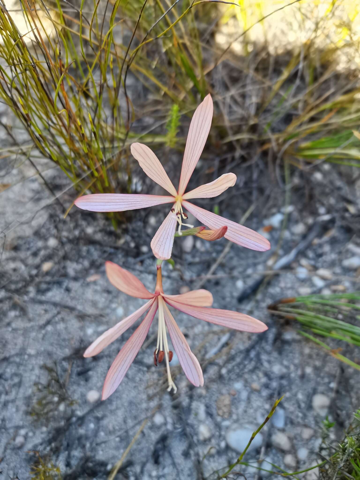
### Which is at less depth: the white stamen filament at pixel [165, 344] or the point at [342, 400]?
The white stamen filament at pixel [165, 344].

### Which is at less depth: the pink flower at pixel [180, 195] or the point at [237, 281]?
The pink flower at pixel [180, 195].

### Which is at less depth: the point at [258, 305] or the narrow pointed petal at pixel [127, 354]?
The narrow pointed petal at pixel [127, 354].

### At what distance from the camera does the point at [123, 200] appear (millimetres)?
151 millimetres.

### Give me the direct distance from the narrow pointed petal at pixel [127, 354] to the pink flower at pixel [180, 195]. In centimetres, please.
5.9 centimetres.

